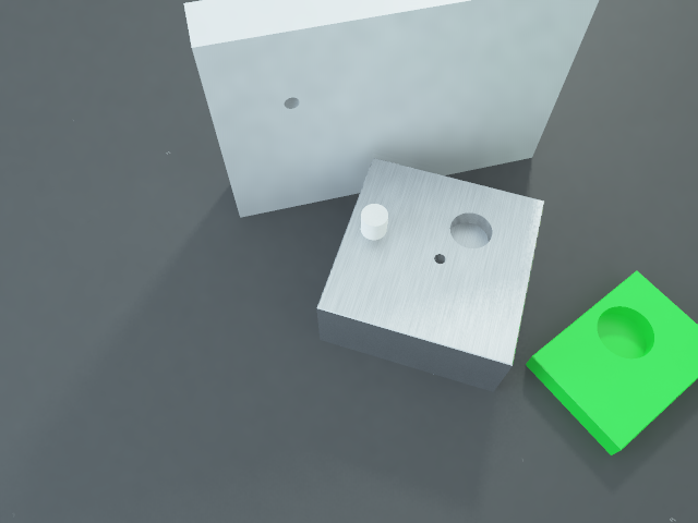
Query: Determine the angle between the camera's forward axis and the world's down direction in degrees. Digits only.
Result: 29
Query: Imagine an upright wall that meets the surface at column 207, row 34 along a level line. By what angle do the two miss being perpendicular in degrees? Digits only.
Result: 0
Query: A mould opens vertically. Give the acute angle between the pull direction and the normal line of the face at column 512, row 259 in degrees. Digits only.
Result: 0
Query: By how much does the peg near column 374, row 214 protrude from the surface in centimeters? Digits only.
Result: 1.4
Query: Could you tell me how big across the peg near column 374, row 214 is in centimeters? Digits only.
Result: 1.4
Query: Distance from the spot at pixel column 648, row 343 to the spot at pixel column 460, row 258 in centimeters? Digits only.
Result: 11.8
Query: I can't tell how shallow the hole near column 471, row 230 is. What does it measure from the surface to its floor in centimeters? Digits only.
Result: 1.0
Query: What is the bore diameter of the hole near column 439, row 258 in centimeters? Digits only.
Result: 0.6
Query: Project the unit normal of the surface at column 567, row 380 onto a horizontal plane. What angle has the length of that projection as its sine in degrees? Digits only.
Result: 0
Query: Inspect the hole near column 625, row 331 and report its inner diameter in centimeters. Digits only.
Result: 3.1
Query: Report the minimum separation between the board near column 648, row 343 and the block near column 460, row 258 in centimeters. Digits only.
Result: 1.4
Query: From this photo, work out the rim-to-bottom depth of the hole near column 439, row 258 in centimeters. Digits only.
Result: 0.7
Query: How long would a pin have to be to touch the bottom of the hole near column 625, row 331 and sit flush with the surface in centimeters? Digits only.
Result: 1.1
